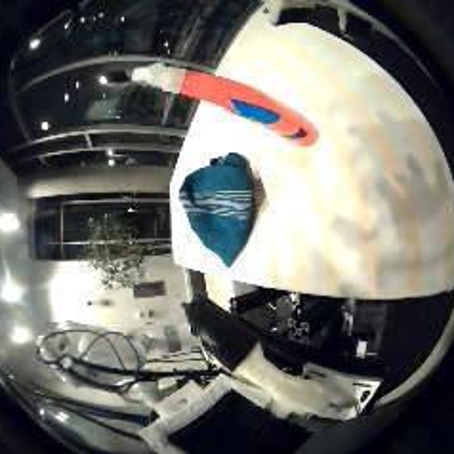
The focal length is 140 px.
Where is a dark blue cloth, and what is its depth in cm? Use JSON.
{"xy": [216, 193], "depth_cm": 33.9}
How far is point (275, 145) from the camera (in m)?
0.272
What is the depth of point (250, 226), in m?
0.359
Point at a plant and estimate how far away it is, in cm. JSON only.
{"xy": [113, 252], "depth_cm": 196.9}
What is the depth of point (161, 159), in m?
3.203
